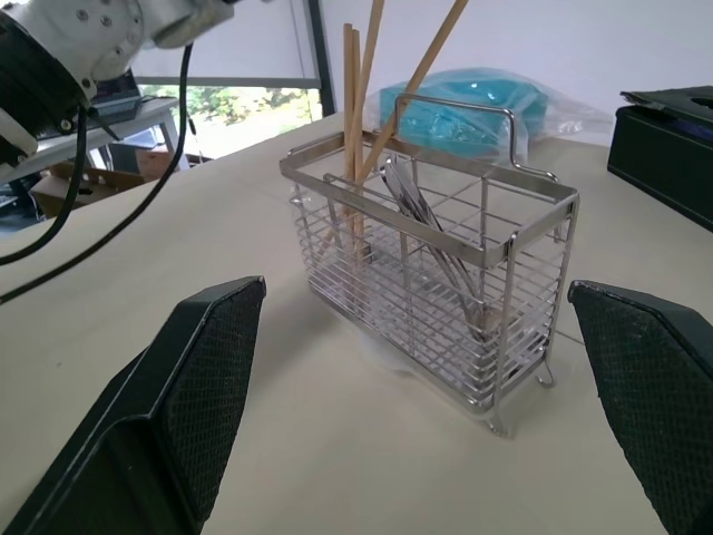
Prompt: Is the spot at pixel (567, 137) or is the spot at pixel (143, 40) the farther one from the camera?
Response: The spot at pixel (567, 137).

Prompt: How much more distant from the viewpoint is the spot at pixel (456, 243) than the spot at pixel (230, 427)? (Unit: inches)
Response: About 5.2 inches.

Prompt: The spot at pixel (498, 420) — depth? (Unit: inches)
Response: About 11.1 inches.

